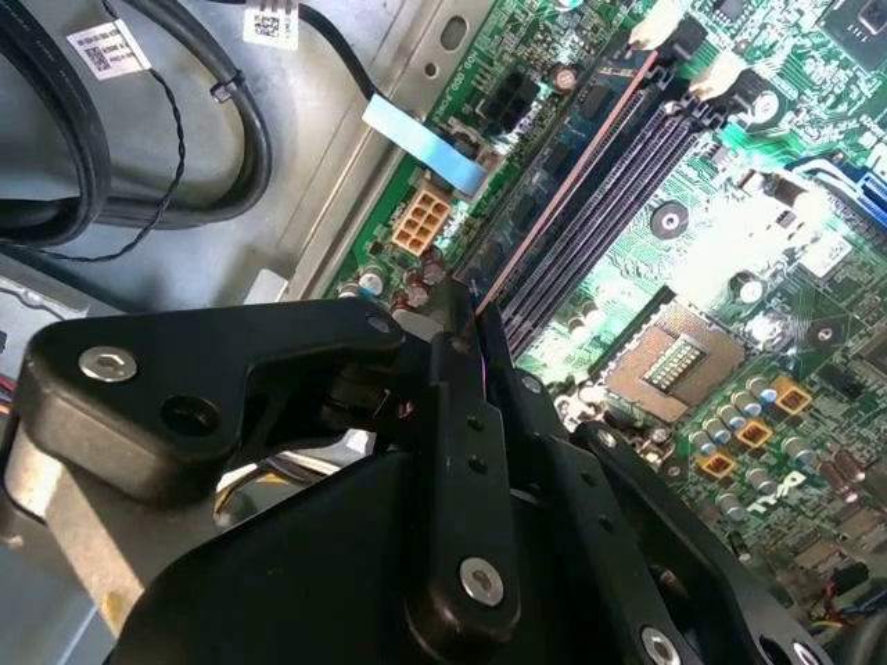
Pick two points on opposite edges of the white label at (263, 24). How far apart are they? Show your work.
Real size ≈ 1.3 cm
Edges: (244, 24), (297, 24)
Size in pixels = 297 - 244 = 53 px
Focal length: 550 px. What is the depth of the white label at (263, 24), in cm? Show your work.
Depth = focal length · real size / size in pixels = 550 · 1.3 / 53 = 13.5 cm
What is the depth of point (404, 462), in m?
0.088
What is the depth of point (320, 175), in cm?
17.7
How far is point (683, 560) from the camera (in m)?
0.092
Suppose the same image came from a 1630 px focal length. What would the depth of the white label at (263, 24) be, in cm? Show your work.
Depth = focal length · real size / size in pixels = 1630 · 1.3 / 53 = 40.0 cm
